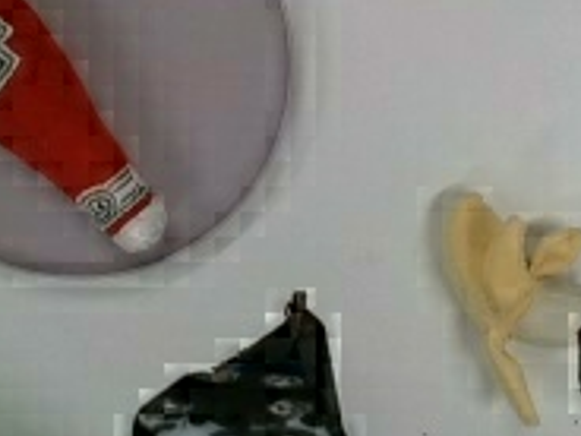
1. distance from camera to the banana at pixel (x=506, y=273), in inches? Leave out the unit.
22.0
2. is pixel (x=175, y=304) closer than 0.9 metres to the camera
Yes
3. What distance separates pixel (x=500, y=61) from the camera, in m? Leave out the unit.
0.575
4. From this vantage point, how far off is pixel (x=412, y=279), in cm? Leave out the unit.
57.6
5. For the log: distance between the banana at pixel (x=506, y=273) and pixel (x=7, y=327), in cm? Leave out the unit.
29.2
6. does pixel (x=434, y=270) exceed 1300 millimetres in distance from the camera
No
